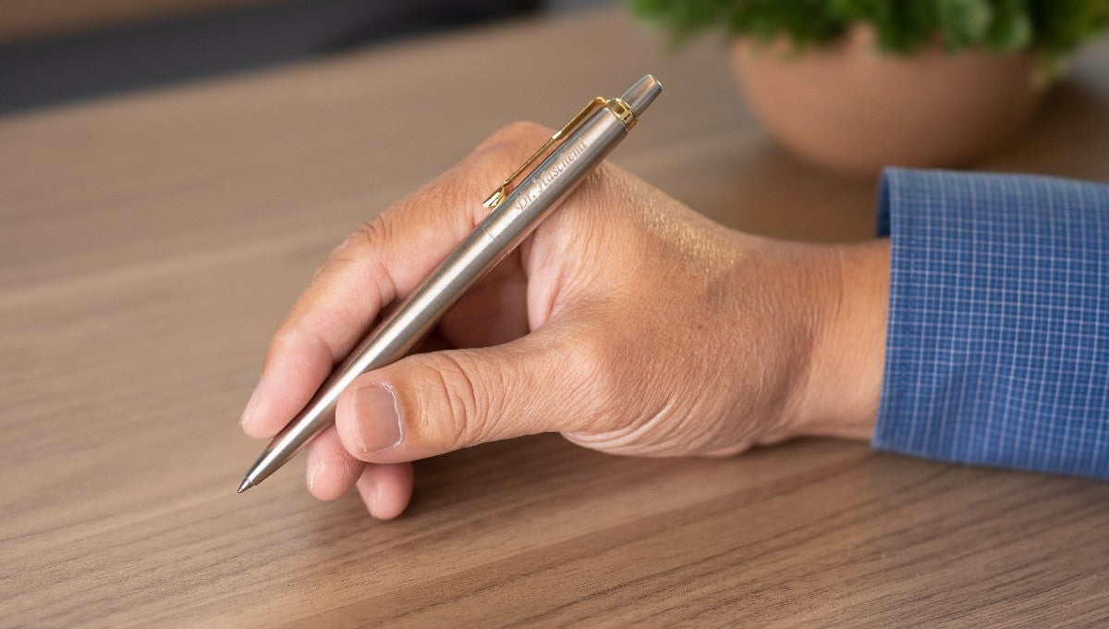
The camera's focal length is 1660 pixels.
### If I'm looking through this camera, how far away is the ballpoint pen at 471,257?
A. 0.36 m
B. 0.06 m
C. 0.20 m
D. 0.11 m
A

### How far back from the lens is the gold pen clip at 560,134?
A. 0.64 m
B. 0.38 m
C. 0.22 m
D. 1.10 m
B

### Give me the range from the camera to the surface at 610,246.
A. 0.79 m
B. 0.38 m
C. 0.26 m
D. 0.54 m
B

### Please report the distance between the lens and the surface at 392,336.
A. 0.17 m
B. 0.36 m
B

